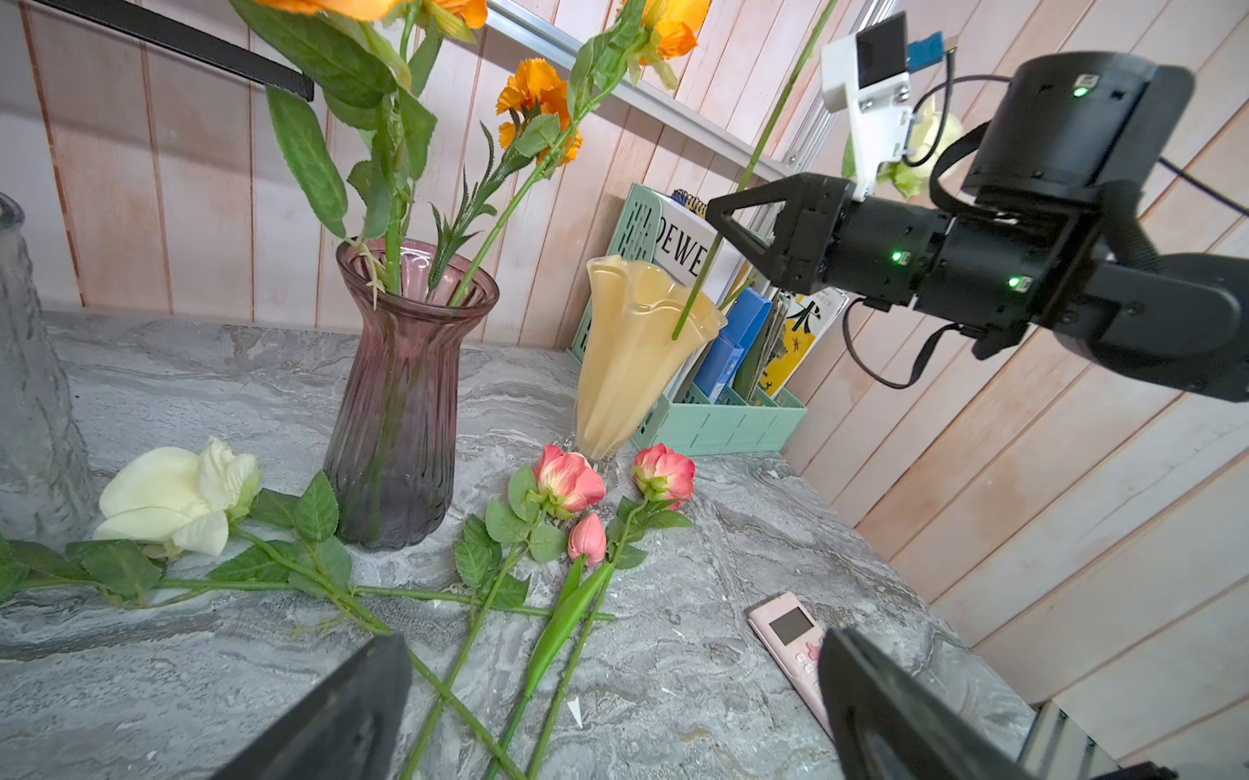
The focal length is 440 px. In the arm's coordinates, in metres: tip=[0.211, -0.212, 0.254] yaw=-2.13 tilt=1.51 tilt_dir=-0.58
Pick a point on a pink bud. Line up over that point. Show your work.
Pink bud: at (661, 467)
Where the gripper would land: below the picture
Error right in the picture ≈ 0.136 m
Error up in the picture ≈ 0.342 m
Picture right, in the arm's axes = (cos(yaw), sin(yaw)) = (cos(-2.13), sin(-2.13)) = (-0.531, -0.848)
Picture up, in the arm's axes = (-sin(yaw), cos(yaw)) = (0.848, -0.531)
Move = error right · picture right + error up · picture up = 0.136 · (-0.531, -0.848) + 0.342 · (0.848, -0.531) = (0.218, -0.297) m
Target = tip + move = (0.211, -0.212) + (0.218, -0.297) = (0.429, -0.509) m
Distance to move = √(0.218² + (-0.297)²) = 0.368 m
Lined up already (within 0.02 m)? 0.368 ≥ 0.02, so no
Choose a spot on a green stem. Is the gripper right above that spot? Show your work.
Green stem: at (518, 550)
Where the gripper would land: below the picture
Error right in the picture ≈ 0.001 m
Error up in the picture ≈ 0.221 m
Picture right, in the arm's axes = (cos(yaw), sin(yaw)) = (cos(-2.13), sin(-2.13)) = (-0.531, -0.848)
Picture up, in the arm's axes = (-sin(yaw), cos(yaw)) = (0.848, -0.531)
Move = error right · picture right + error up · picture up = 0.001 · (-0.531, -0.848) + 0.221 · (0.848, -0.531) = (0.187, -0.118) m
Target = tip + move = (0.211, -0.212) + (0.187, -0.118) = (0.398, -0.330) m
Distance to move = √(0.187² + (-0.118)²) = 0.221 m
Lined up (within 0.02 m)? 0.221 ≥ 0.02, so no
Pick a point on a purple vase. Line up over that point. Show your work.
Purple vase: at (392, 442)
Where the gripper would land: below the picture
Error right in the picture ≈ -0.112 m
Error up in the picture ≈ 0.196 m
Picture right, in the arm's axes = (cos(yaw), sin(yaw)) = (cos(-2.13), sin(-2.13)) = (-0.531, -0.848)
Picture up, in the arm's axes = (-sin(yaw), cos(yaw)) = (0.848, -0.531)
Move = error right · picture right + error up · picture up = -0.112 · (-0.531, -0.848) + 0.196 · (0.848, -0.531) = (0.226, -0.009) m
Target = tip + move = (0.211, -0.212) + (0.226, -0.009) = (0.437, -0.221) m
Distance to move = √(0.226² + (-0.009)²) = 0.226 m
Lined up already (within 0.02 m)? 0.226 ≥ 0.02, so no
